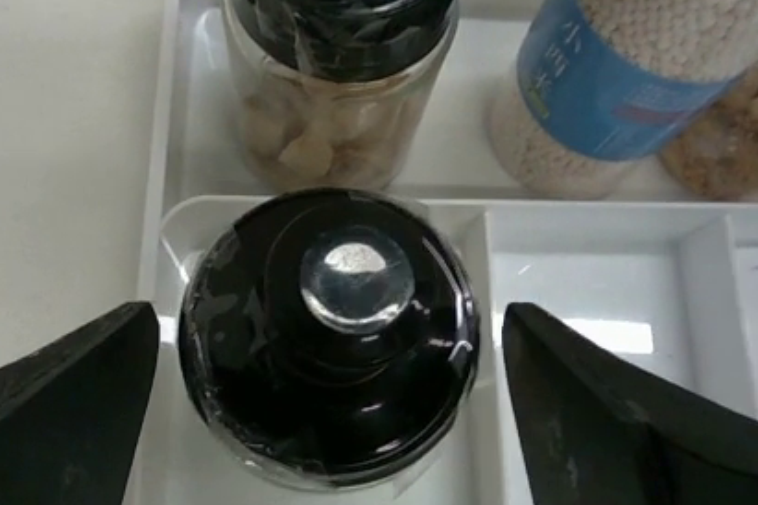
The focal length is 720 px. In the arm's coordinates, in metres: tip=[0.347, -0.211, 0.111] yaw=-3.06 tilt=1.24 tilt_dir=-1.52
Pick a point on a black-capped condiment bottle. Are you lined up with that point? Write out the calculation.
Black-capped condiment bottle: at (329, 317)
Where the gripper would land if it went straight down: (326, 320)
Error right in the image ≈ -0.003 m
Error up in the image ≈ -0.013 m
Image right, in the arm's axes = (cos(yaw), sin(yaw)) = (cos(-3.06), sin(-3.06)) = (-0.997, -0.082)
Image up, in the arm's axes = (-sin(yaw), cos(yaw)) = (0.082, -0.997)
Move = error right × image right + error up × image up = -0.003 × (-0.997, -0.082) + (-0.013) × (0.082, -0.997) = (0.002, 0.013) m
Target = tip + move = (0.347, -0.211) + (0.002, 0.013) = (0.349, -0.198) m
Length of the move = √(0.002² + 0.013²) = 0.013 m
Lined up (within 0.02 m)? 0.013 < 0.02, so yes
